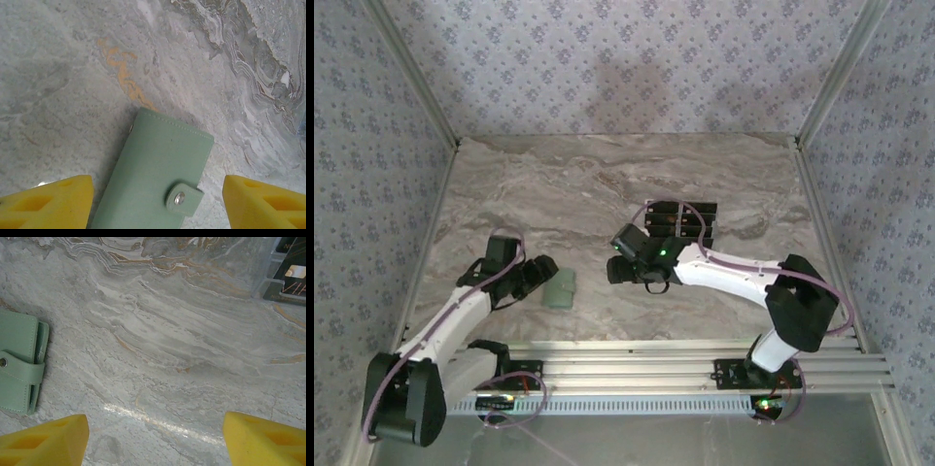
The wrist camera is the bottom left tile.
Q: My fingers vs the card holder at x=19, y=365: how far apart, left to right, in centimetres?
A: 13.2cm to the left
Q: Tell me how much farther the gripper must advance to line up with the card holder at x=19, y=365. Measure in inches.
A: 3.5in
